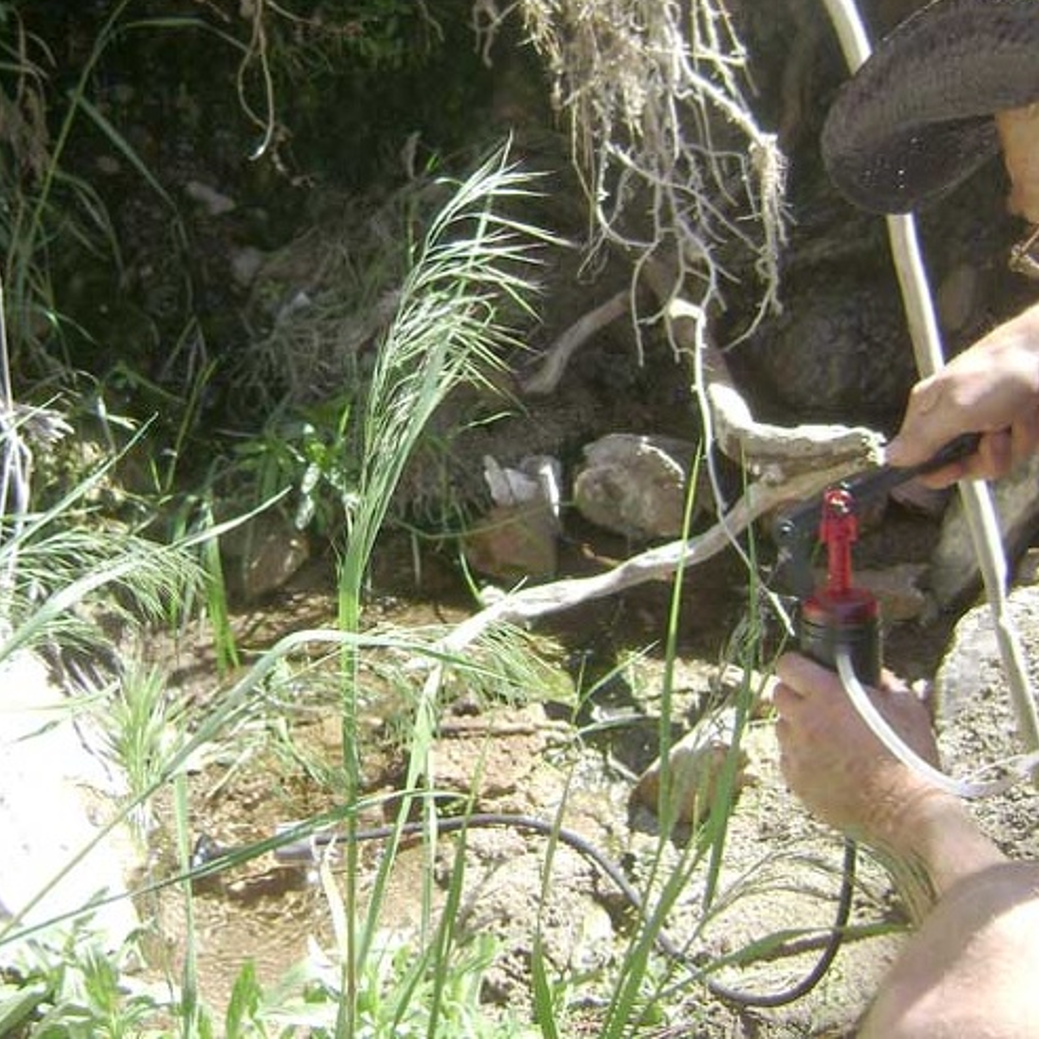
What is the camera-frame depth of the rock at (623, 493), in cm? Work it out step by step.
Edges: (571, 486), (687, 486)
True size across the view ≈ 20.1 cm
Size in pixels = 687 - 571 = 116 px
Focal length ≈ 1540 px
Distance from the camera = focal length · true size / size in pixels = 1540 · 20.1 / 116 = 266.8 cm
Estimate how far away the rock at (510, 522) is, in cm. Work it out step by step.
Edges: (523, 459), (522, 582)
True size across the view ≈ 21.4 cm
Size in pixels = √((523 - 522)² + (582 - 459)²) = 123 px
Distance from the camera = focal length · true size / size in pixels = 1540 · 21.4 / 123 = 267.9 cm
